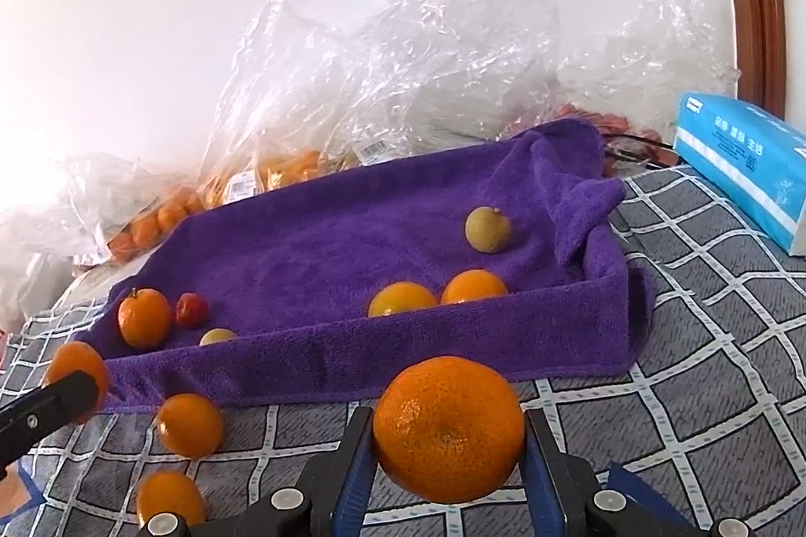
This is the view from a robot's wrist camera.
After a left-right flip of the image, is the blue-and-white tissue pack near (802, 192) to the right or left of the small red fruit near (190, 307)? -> left
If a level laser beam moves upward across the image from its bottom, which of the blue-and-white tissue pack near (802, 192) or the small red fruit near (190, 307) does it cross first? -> the small red fruit
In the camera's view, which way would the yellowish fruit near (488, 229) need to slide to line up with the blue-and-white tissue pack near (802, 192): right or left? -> right
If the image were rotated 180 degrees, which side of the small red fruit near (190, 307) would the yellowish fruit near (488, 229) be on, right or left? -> left
